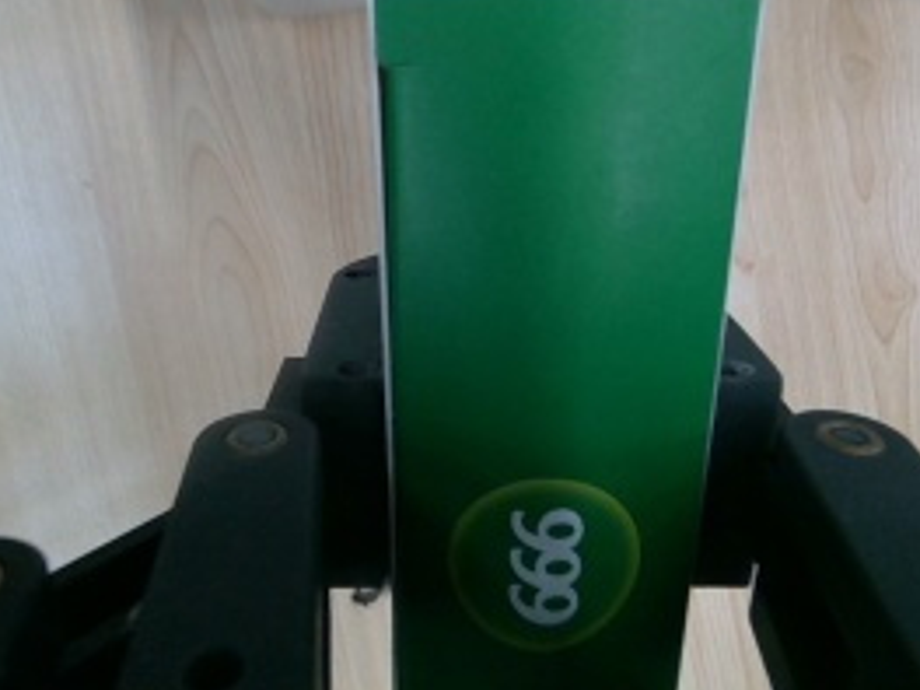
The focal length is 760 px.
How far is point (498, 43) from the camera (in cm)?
6.1
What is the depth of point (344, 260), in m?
0.32
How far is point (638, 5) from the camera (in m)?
0.06
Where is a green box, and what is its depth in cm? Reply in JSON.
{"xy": [568, 75], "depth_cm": 6.2}
